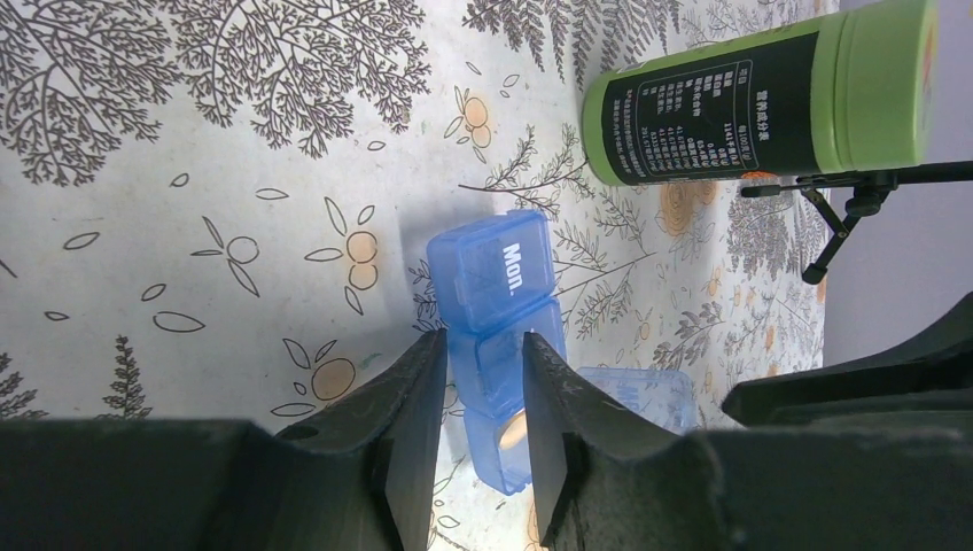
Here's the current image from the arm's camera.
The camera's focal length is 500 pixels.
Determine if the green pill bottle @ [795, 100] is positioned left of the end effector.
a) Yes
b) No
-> b
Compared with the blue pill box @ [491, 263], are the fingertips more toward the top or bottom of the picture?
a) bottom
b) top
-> a
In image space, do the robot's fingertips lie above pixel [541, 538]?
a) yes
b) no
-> a
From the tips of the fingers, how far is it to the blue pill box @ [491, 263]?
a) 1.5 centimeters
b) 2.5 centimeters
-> b
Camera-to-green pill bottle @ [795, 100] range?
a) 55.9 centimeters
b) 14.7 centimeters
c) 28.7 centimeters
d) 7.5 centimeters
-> b
